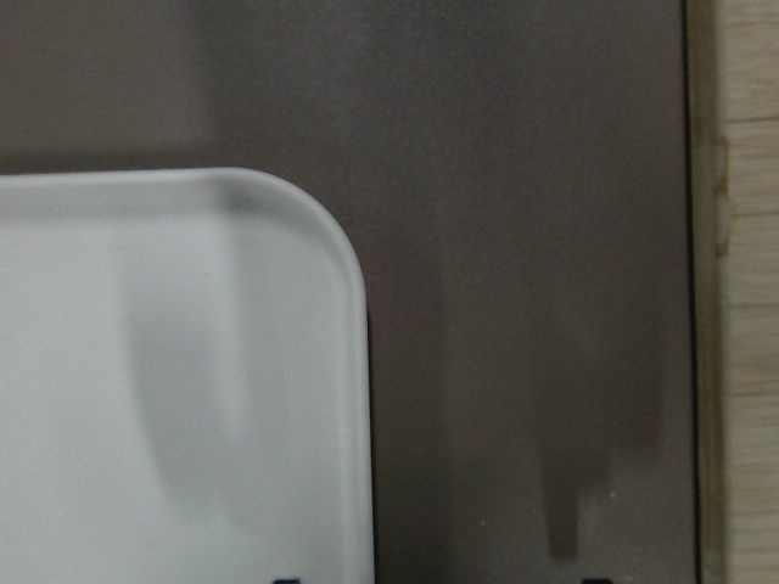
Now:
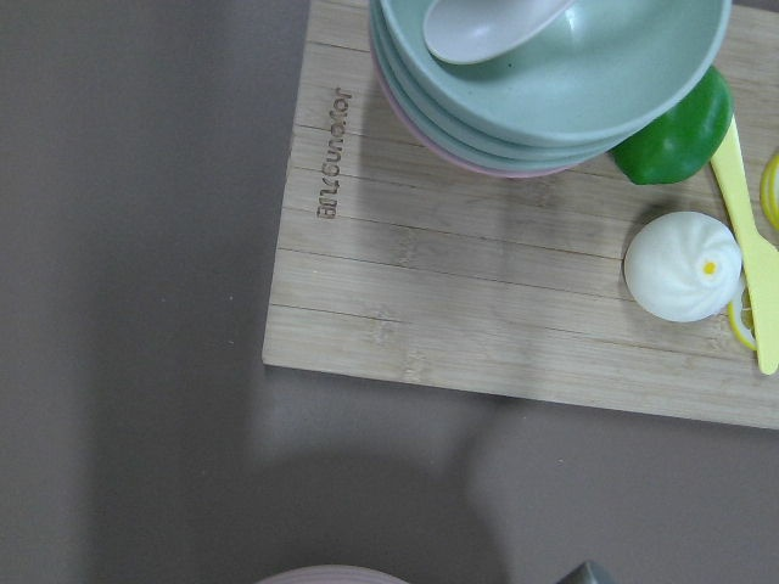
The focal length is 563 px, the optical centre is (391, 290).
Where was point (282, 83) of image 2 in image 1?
[649, 39]
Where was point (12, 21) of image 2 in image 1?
[87, 47]
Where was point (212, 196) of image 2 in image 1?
[544, 306]
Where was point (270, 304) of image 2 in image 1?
[728, 512]
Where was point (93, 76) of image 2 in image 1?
[263, 118]
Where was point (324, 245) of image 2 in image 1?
out of view
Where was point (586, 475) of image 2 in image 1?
out of view
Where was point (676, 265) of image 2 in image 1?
out of view
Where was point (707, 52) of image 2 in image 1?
out of view
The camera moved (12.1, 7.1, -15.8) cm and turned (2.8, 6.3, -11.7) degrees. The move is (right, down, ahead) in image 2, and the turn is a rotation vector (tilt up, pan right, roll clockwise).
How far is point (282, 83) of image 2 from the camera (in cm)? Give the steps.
Match in image 1: (649, 39)
Lens distortion: small
With the camera's turn undone = (649, 39) rotated by (-2.8, -6.3, 11.7) degrees = (613, 129)
Shift in x = 613 − 282 = 331 px
Pixels from centre = 613 − 391 = 222 px
Depth = (focal length × move right − pixels from centre × move ahead) / shift = (563 × 12.1 − 222 × (-15.8)) / 331 = (6812.3 − (-3507.6)) / 331 = 10319.9 / 331 = 31.2 cm
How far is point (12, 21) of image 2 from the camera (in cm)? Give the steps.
Match in image 1: (87, 47)
Lens distortion: small
With the camera's turn undone = (87, 47) rotated by (-2.8, -6.3, 11.7) degrees = (67, 0)
Shift in x = 67 − 12 = 55 px
Pixels from centre = 67 − 391 = -324 px
Depth = (focal length × move right − pixels from centre × move ahead) / shift = (563 × 12.1 − (-324) × (-15.8)) / 55 = (6812.3 − 5119.2) / 55 = 1693.1 / 55 = 30.8 cm
